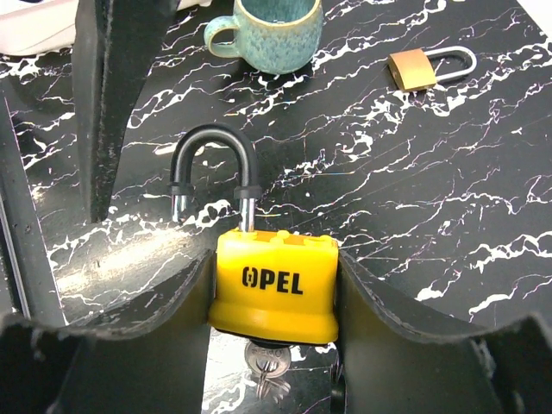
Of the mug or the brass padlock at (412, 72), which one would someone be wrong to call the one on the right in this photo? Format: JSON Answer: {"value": "the mug"}
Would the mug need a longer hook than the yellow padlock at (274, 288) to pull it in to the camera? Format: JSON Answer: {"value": "yes"}
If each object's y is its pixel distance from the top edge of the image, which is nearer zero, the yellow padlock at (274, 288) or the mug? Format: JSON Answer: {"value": "the mug"}
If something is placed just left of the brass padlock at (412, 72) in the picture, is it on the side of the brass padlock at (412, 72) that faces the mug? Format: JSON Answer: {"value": "yes"}
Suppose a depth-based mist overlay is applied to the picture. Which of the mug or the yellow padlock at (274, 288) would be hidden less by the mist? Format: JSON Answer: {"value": "the yellow padlock"}
